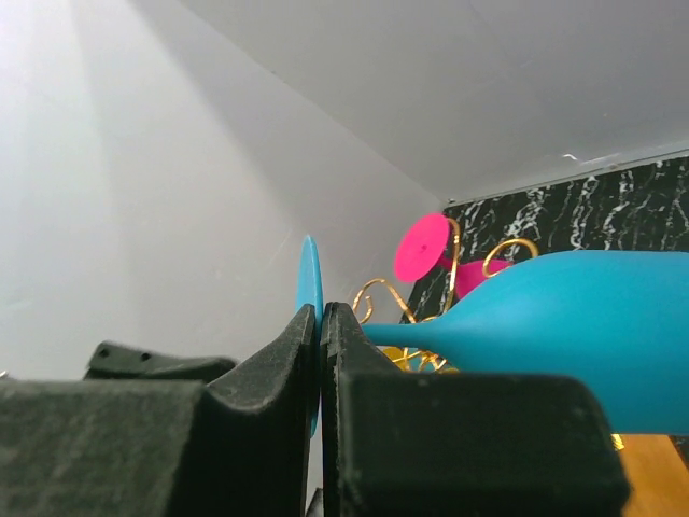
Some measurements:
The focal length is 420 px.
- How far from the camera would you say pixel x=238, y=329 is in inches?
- about 32.9 in
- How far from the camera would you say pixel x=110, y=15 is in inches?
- about 29.1 in
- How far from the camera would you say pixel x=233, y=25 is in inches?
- about 31.9 in
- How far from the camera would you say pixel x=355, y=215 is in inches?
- about 38.1 in
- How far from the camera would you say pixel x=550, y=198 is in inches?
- about 30.9 in
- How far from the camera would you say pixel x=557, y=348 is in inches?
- about 5.7 in
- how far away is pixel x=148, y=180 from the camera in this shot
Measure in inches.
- about 30.1 in
